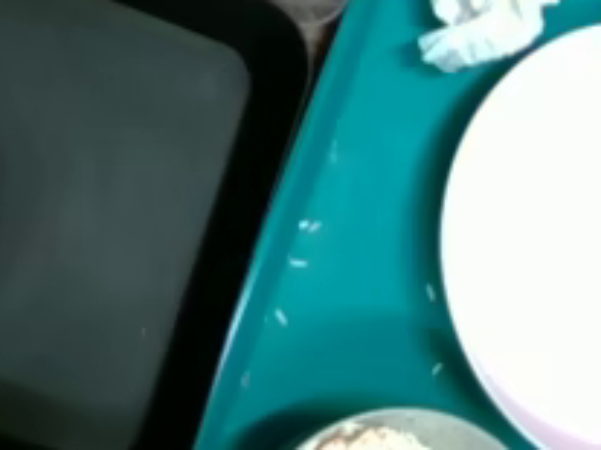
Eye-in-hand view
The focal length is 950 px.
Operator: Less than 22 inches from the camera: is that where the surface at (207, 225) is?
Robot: yes
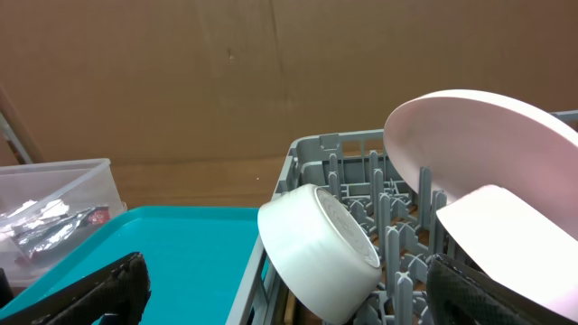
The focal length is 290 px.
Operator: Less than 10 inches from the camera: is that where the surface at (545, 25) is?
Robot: no
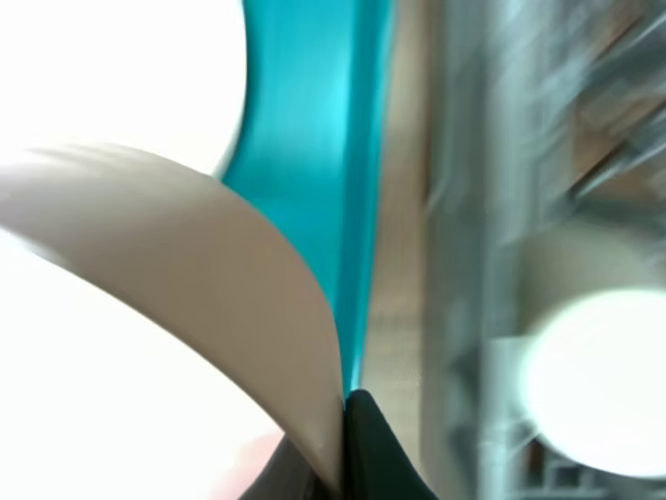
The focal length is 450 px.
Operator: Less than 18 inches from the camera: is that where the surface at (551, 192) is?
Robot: yes
